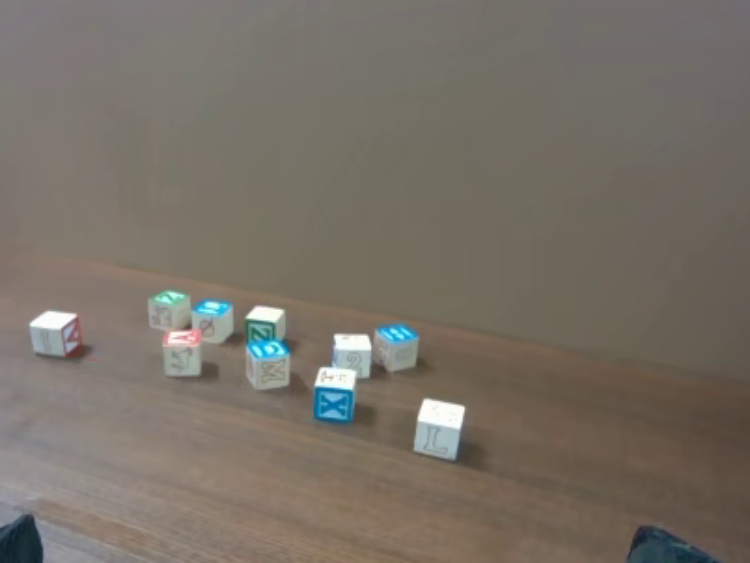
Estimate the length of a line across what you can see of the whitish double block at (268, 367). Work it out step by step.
Real span ≈ 3.8 cm
Opposite edges: (268, 342), (268, 388)
Span in the image = 388 - 342 = 46 px
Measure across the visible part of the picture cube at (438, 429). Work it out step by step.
Real span ≈ 3.7 cm
Opposite edges: (434, 455), (443, 404)
Span in the image = sqrt((443 - 434)^2 + (455 - 404)^2) = 52 px
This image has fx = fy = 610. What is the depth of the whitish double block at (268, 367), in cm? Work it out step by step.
Distance from the camera = focal length * real span / span in the image = 610 * 3.8 / 46 = 50.4 cm
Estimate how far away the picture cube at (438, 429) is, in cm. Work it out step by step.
Distance from the camera = focal length * real span / span in the image = 610 * 3.7 / 52 = 43.4 cm
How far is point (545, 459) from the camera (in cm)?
43.3
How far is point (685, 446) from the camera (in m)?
0.457
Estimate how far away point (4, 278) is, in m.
0.697
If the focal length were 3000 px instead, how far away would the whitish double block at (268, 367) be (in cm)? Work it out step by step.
Distance from the camera = focal length * real span / span in the image = 3000 * 3.8 / 46 = 247.8 cm
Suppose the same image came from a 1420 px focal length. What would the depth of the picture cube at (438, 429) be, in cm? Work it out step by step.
Distance from the camera = focal length * real span / span in the image = 1420 * 3.7 / 52 = 101.0 cm
